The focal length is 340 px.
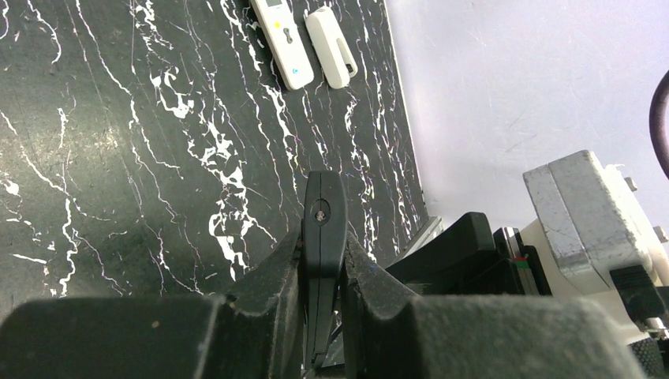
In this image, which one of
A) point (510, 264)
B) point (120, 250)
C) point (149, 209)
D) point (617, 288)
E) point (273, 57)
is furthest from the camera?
point (273, 57)

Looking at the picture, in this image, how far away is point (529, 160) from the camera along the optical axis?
0.694m

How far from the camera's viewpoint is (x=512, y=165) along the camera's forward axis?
71.5 centimetres

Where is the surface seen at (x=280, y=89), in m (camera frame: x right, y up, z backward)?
(-0.058, 0.125, -0.414)

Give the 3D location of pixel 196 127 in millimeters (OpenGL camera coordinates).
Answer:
(-122, 60, -315)

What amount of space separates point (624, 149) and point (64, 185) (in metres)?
0.806

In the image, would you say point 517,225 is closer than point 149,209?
No

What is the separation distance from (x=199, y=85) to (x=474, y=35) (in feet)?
1.927

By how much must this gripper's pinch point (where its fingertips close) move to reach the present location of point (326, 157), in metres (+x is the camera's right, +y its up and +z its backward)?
(-0.001, 0.067, -0.331)

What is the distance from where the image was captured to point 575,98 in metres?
0.619

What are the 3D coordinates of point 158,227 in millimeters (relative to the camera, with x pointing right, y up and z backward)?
(-139, -28, -279)

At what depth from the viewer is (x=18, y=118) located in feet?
0.695

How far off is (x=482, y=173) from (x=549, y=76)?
22.6cm

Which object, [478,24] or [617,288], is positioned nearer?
[617,288]

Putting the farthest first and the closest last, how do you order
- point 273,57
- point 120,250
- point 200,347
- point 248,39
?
point 273,57 → point 248,39 → point 120,250 → point 200,347

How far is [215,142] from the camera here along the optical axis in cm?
33.1

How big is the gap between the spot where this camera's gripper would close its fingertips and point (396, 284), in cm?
6.6

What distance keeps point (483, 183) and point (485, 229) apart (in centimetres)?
65.5

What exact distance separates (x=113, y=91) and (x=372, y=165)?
41.1cm

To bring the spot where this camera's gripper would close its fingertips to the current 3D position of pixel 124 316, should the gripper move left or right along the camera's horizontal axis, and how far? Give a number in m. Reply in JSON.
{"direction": "left", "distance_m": 0.017}

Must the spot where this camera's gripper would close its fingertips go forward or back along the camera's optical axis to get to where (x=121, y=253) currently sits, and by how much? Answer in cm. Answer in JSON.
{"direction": "forward", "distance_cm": 10.4}

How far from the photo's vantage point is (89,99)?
0.244 m

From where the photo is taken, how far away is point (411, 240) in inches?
28.61

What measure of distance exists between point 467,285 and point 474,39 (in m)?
0.649

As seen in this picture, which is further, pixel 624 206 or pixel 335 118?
pixel 335 118

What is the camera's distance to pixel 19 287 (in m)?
0.205

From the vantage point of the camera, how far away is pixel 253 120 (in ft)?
1.227
